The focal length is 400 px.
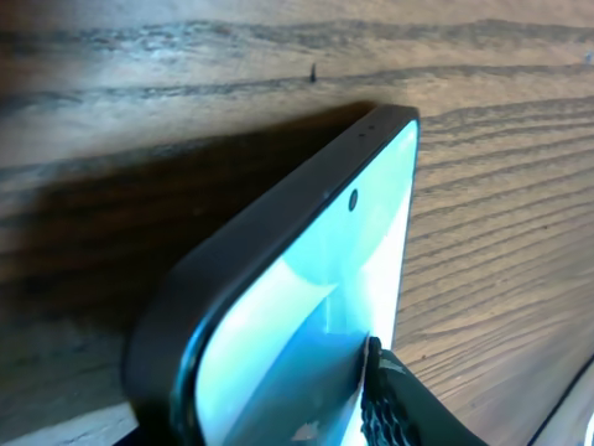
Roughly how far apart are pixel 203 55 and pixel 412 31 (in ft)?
0.15

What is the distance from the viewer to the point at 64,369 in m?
0.07

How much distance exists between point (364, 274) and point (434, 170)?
4.5 cm

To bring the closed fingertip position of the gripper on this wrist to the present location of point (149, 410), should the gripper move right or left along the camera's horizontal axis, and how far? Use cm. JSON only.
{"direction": "left", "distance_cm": 1.8}

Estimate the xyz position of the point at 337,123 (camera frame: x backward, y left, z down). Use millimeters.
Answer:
(-83, -8, -21)

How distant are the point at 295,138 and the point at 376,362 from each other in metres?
0.05

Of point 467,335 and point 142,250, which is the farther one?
point 467,335

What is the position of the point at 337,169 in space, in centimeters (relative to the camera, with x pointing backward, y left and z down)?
(-6.9, -0.7, -0.9)

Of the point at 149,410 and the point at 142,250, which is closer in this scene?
the point at 149,410

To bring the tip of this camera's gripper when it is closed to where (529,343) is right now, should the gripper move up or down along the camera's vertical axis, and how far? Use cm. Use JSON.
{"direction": "down", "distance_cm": 3.4}

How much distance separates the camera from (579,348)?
299mm

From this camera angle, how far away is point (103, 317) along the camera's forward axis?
7.3 centimetres

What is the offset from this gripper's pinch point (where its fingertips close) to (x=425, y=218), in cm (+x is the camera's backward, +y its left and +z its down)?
(-1.9, -3.5, -3.5)

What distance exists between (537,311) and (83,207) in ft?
0.72

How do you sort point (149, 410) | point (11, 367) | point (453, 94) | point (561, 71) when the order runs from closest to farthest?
1. point (149, 410)
2. point (11, 367)
3. point (453, 94)
4. point (561, 71)

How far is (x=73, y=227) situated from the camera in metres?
0.06

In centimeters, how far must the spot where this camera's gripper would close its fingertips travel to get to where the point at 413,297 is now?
5.0

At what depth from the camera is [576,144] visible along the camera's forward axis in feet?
0.47

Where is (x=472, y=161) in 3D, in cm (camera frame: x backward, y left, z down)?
(-11.5, -5.1, -1.8)

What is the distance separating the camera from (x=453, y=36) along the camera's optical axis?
0.09 meters

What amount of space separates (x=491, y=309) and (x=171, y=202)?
0.15 metres

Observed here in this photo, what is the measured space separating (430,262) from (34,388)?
0.342 ft

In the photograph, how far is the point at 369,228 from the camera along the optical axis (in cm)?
7.6

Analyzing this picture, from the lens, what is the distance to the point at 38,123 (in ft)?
0.18

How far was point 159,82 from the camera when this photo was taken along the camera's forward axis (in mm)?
61

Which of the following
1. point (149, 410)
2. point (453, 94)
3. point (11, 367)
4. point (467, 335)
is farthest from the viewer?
point (467, 335)

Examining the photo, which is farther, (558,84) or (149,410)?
(558,84)
